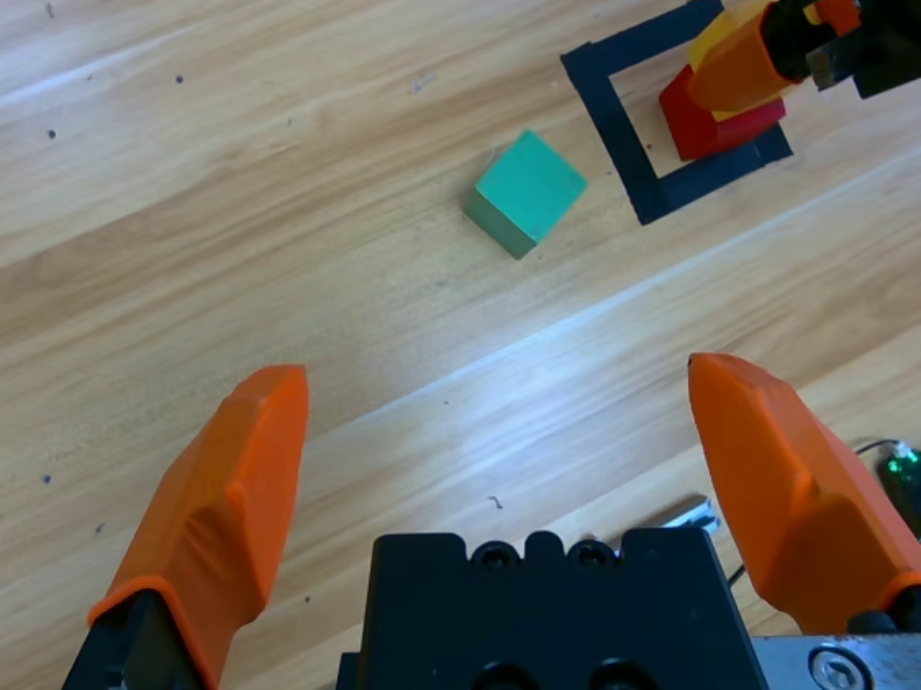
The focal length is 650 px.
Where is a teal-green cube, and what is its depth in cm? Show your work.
Position in the image: (530, 187)
Endpoints: (490, 233), (558, 156)
Size in the image = √((558 - 490)² + (233 - 156)²) = 103 px
Real size ≈ 5.0 cm
Distance from the camera = focal length × real size / size in the image = 650 × 5.0 / 103 = 31.6 cm
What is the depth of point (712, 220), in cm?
35.4
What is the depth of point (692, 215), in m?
0.352
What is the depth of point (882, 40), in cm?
21.4
